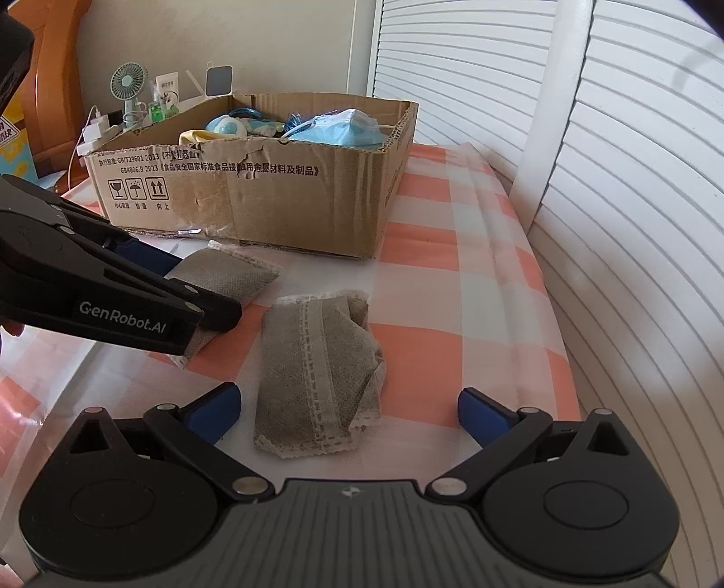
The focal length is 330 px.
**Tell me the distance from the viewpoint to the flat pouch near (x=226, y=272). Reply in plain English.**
In this image, the depth of the flat pouch near (x=226, y=272) is roughly 0.185 meters.

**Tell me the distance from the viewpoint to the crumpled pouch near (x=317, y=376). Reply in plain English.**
In this image, the depth of the crumpled pouch near (x=317, y=376) is roughly 0.143 meters.

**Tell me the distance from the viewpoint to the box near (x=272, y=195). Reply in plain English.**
In this image, the depth of the box near (x=272, y=195) is roughly 0.198 meters.

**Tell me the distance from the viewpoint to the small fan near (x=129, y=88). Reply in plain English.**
In this image, the depth of the small fan near (x=129, y=88) is roughly 0.567 meters.

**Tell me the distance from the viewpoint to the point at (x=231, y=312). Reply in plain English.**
In this image, the depth of the point at (x=231, y=312) is roughly 0.168 meters.

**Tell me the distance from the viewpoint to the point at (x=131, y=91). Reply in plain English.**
In this image, the depth of the point at (x=131, y=91) is roughly 0.574 meters.

